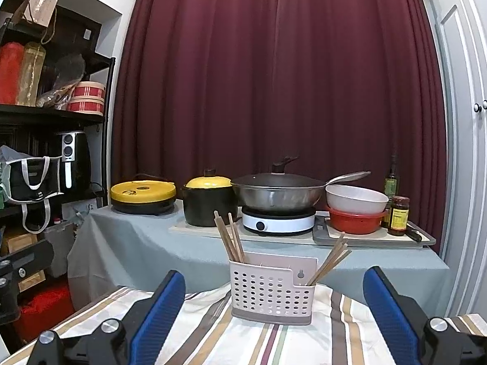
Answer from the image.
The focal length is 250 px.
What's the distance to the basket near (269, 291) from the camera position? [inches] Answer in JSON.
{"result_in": 20.0}
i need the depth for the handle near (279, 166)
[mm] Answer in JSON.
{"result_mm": 852}
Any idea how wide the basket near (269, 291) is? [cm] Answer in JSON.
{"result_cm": 17.7}
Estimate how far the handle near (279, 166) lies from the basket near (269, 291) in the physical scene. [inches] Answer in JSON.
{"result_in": 18.4}
